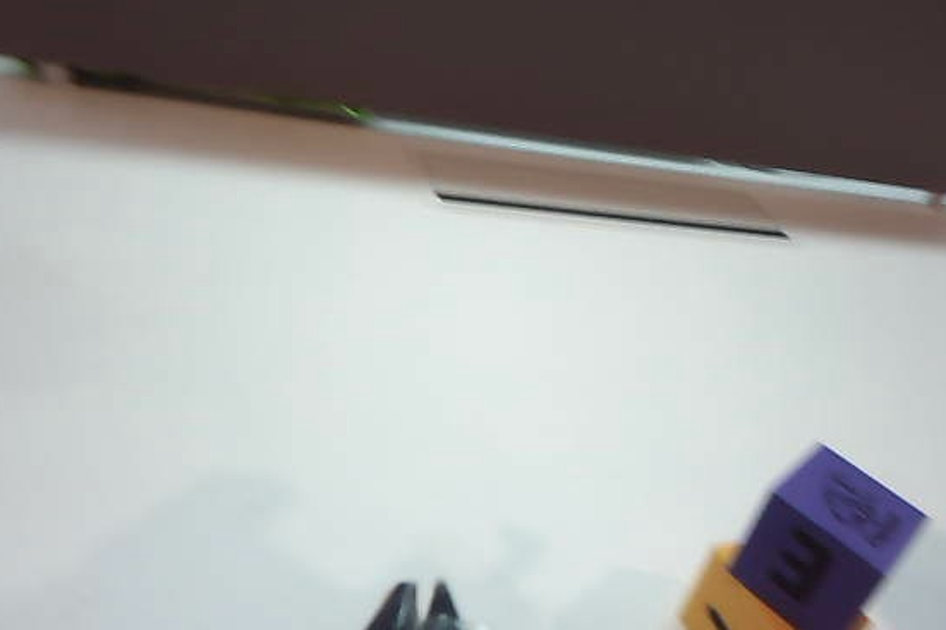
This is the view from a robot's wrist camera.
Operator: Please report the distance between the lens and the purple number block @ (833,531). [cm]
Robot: Approximately 31.0 centimeters
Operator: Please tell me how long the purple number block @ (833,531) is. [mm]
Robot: Approximately 69 millimeters
